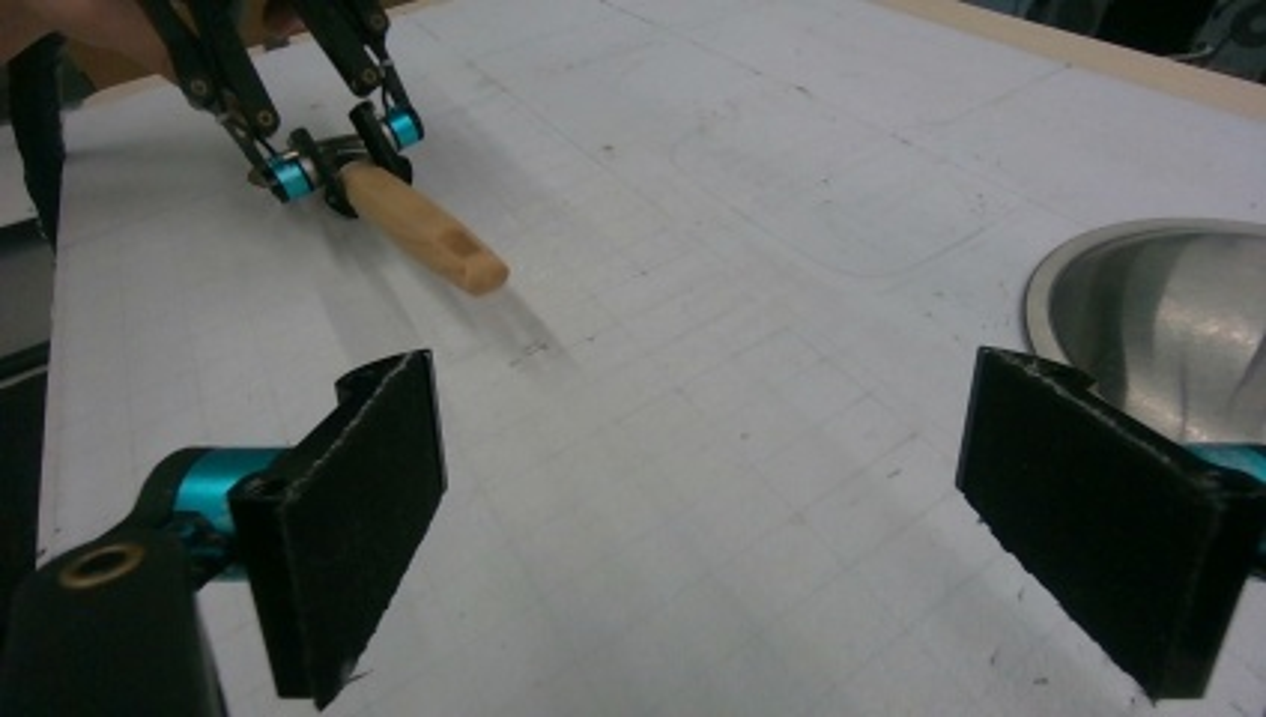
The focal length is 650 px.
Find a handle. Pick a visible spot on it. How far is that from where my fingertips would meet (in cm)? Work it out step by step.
Where the fingertips would meet: at (683, 395), depth ≈ 11.2 cm
Handle: at (425, 231), depth ≈ 22.8 cm
Forward = object depth - fingertip depth = 22.8 - 11.2 = 11.6 cm
Right of the fingertips ≈ -8.2 cm
Down from the fingertips ≈ -5.1 cm
Total distance = √(forward² + right² + down²) = √(11.6² + (-8.2)² + (-5.1)²) = 15.1 cm
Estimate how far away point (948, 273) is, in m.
0.245
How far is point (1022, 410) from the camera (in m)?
0.086
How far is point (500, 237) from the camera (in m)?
0.289
